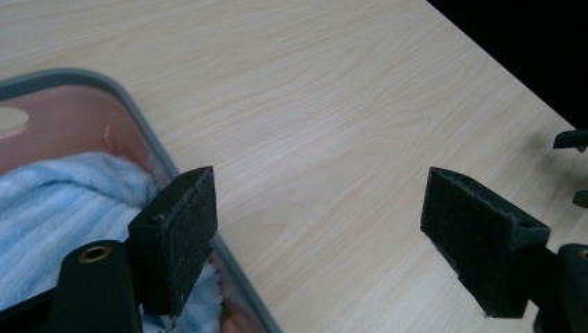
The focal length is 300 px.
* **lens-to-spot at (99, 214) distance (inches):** 6.5
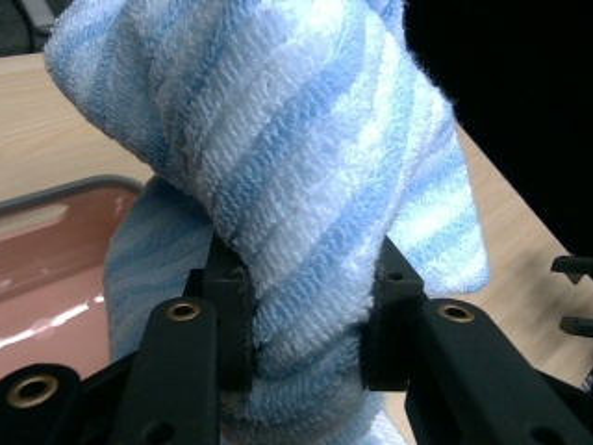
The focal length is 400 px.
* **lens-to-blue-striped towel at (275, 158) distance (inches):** 3.0
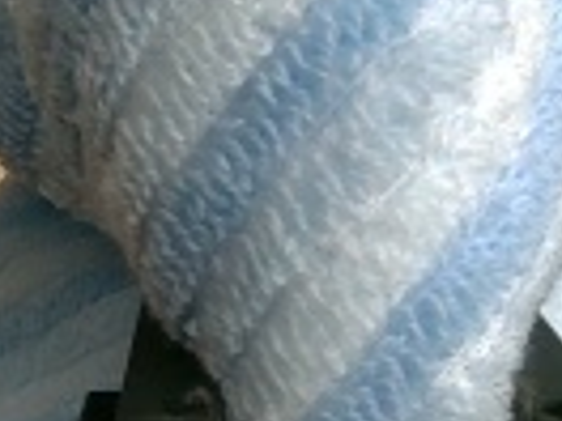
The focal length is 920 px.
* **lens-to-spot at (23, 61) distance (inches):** 3.5
